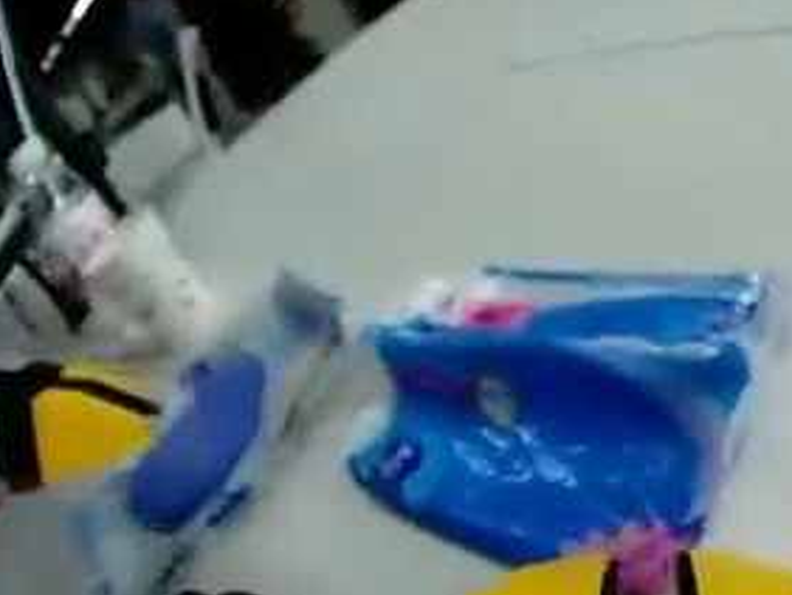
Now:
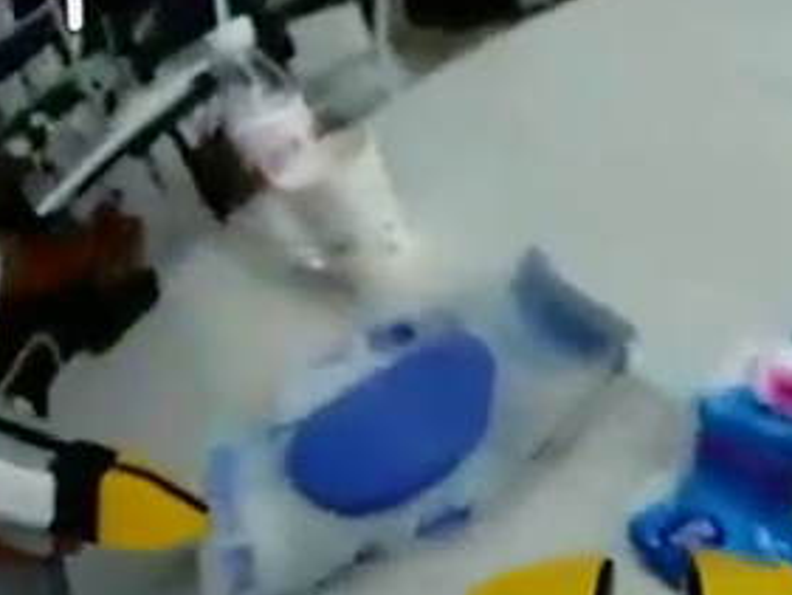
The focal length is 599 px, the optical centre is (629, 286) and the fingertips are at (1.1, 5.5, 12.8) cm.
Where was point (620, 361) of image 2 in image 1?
[335, 331]
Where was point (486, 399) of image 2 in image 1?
[258, 402]
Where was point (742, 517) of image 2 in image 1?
[439, 434]
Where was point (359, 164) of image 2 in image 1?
[139, 230]
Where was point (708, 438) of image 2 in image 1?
[398, 372]
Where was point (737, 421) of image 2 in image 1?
[406, 345]
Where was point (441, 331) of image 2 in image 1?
[226, 357]
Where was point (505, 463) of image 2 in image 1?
[266, 448]
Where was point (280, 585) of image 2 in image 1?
out of view
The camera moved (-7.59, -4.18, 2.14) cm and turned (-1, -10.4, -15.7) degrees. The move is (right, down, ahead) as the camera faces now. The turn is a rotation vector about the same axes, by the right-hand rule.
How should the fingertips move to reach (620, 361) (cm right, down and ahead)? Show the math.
In image 1: (335, 331)
Lens distortion: too large to triangulate
Depth ≈ 22.3 cm
Right of the camera = (x - centre x) * depth / focal length = (620 - 629) * 22.3 / 599 = -0.3 cm
Down from the camera = (y - centre y) * depth / focal length = (361 - 286) * 22.3 / 599 = 2.8 cm
From the fingertips = (right, down, depth) - fingertips = (-0.3, 2.8, 22.3) - (1.1, 5.5, 12.8) = (-1.4, -2.7, 9.5) cm
Is that point where the fingertips would close? no
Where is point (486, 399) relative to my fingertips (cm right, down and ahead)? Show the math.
In image 1: (258, 402)
Lens distortion: too large to triangulate
Depth ≈ 23.9 cm
Right of the camera ≈ -5.9 cm
Down from the camera ≈ 4.7 cm
From the fingertips = (right, down, depth) - fingertips = (-5.9, 4.7, 23.9) - (1.1, 5.5, 12.8) = (-7.0, -0.8, 11.1) cm
Is that point where the fingertips would close? no
